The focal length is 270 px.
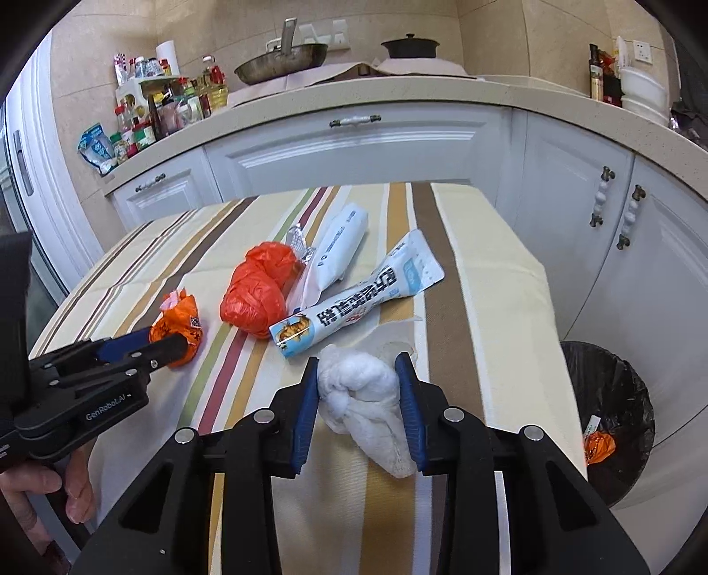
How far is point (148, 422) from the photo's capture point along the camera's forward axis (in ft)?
0.455

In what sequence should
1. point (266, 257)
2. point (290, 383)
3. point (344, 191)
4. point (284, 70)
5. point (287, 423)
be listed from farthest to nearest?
point (284, 70) → point (344, 191) → point (266, 257) → point (290, 383) → point (287, 423)

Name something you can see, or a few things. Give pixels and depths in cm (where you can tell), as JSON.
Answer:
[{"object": "black-lined trash bin", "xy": [619, 424]}, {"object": "larger red-orange bag", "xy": [261, 289], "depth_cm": 16.9}, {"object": "white printed wrapper", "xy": [354, 300], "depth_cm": 16.4}, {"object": "crumpled white tissue wad", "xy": [363, 398], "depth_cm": 10.3}, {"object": "white pouch", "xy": [338, 248], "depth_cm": 20.4}]

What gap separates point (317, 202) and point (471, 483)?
0.369 m

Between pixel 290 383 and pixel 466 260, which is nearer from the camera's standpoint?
pixel 290 383

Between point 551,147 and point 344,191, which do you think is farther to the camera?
point 551,147

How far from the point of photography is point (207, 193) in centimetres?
62.1

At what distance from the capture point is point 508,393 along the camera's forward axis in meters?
0.131

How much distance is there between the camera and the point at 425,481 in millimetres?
106

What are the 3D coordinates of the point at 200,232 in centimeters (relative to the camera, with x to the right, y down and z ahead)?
(-24.2, -10.0, 36.0)

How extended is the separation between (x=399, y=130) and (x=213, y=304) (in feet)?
1.889

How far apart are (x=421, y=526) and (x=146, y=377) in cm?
16.5

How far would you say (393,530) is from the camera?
0.294 feet

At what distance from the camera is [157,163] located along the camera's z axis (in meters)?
0.523

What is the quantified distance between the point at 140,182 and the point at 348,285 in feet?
2.560

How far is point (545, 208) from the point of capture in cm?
50.2

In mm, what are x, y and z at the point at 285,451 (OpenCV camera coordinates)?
(-21, 44, 66)

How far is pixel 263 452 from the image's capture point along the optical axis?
6.5 centimetres
